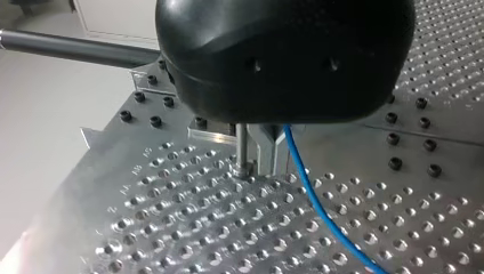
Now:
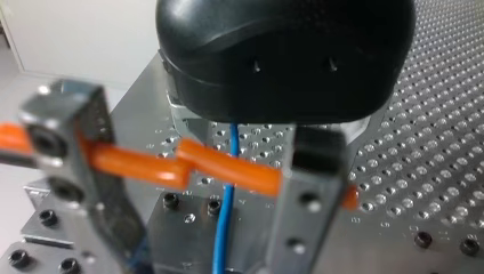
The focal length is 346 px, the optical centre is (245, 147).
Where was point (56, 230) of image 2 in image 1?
[157, 86]
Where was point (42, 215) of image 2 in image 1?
[149, 78]
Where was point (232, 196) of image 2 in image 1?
hidden
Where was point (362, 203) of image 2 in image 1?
hidden
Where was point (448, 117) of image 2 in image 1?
[435, 33]
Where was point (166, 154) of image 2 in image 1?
hidden
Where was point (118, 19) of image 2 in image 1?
out of view
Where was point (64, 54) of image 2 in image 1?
[121, 15]
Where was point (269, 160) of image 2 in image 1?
hidden
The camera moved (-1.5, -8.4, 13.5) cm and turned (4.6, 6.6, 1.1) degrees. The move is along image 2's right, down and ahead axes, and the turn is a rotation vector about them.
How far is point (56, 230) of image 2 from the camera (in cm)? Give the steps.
Same point in image 1: (157, 86)
Lens distortion: small
Without the rotation = (157, 86) rotated by (-4.6, -6.6, -1.1) degrees = (113, 115)
Shift in y = 115 - 230 = -115 px
Pixels from centre = 115 - 147 = -32 px
Depth = (focal length * move down - pixels from centre * move ahead) / shift = (346 * (-8.4) - (-32) * 13.5) / (-115) = (-2906.4 - (-432)) / (-115) = -2474.4 / (-115) = 21.5 cm
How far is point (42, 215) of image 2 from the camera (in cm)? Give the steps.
Same point in image 1: (149, 78)
Lens distortion: small
Without the rotation = (149, 78) rotated by (-4.6, -6.6, -1.1) degrees = (105, 107)
Shift in y = 107 - 215 = -108 px
Pixels from centre = 107 - 147 = -40 px
Depth = (focal length * move down - pixels from centre * move ahead) / shift = (346 * (-8.4) - (-40) * 13.5) / (-108) = (-2906.4 - (-540)) / (-108) = -2366.4 / (-108) = 21.9 cm
